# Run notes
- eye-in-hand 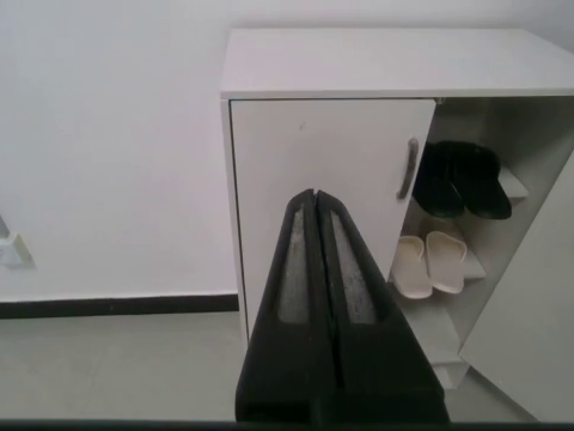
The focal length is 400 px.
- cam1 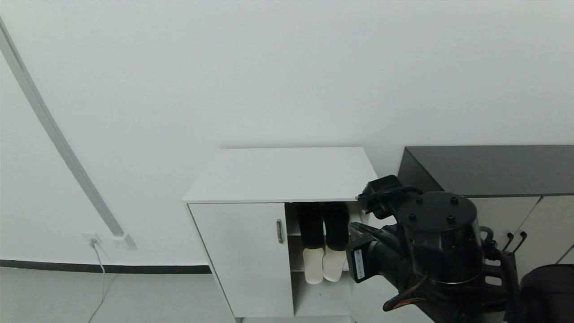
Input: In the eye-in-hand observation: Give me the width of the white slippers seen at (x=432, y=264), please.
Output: 7.3 centimetres.
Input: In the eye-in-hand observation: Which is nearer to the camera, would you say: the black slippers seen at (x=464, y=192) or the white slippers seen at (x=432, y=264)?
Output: The black slippers.
